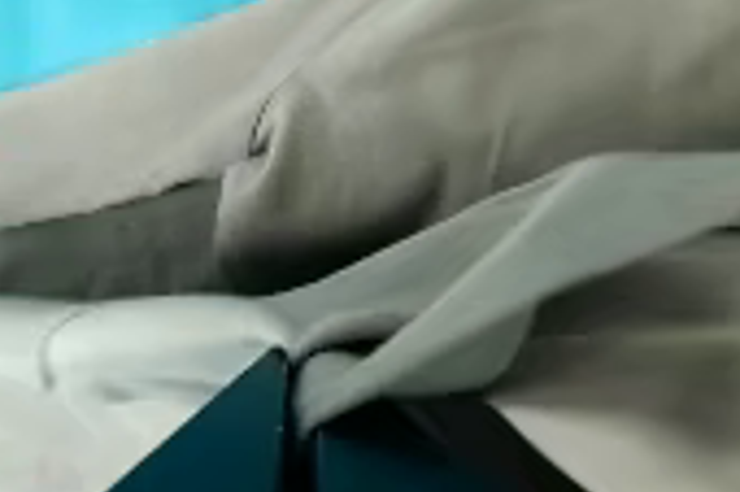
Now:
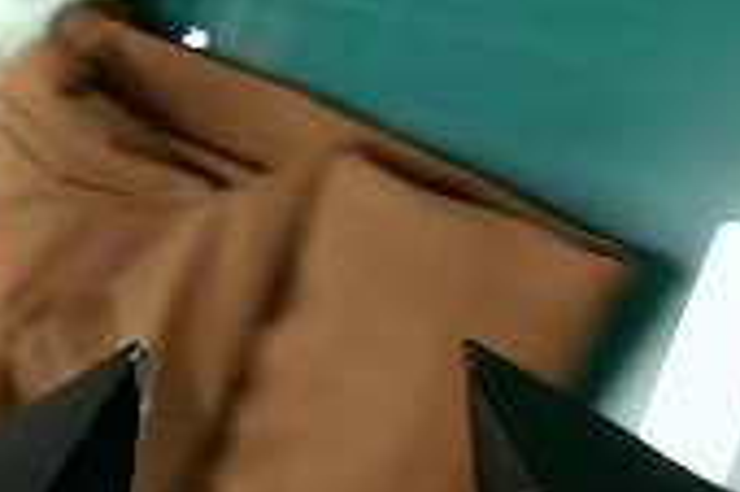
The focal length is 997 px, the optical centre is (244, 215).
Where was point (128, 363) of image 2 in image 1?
on the gripper
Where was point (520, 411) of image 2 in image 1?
on the gripper
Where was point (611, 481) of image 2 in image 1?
on the gripper
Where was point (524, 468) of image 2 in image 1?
on the gripper
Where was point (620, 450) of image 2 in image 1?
on the gripper
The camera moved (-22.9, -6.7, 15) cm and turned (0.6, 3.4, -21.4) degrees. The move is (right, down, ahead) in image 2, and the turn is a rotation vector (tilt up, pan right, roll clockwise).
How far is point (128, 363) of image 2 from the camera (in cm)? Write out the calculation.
In image 1: it moves with the camera, so can't triangulate
Estimated depth ≈ 15.7 cm
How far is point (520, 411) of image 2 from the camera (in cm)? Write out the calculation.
In image 1: it moves with the camera, so can't triangulate
Estimated depth ≈ 13.4 cm
